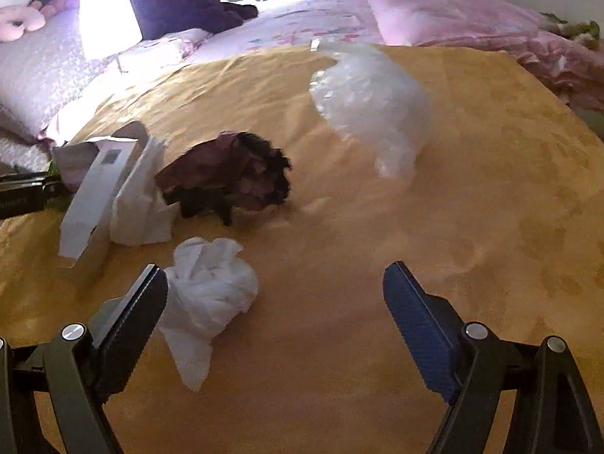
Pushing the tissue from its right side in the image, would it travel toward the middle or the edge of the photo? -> the edge
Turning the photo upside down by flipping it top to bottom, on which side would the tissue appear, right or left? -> left
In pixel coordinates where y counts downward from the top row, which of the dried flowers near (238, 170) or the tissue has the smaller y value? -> the dried flowers
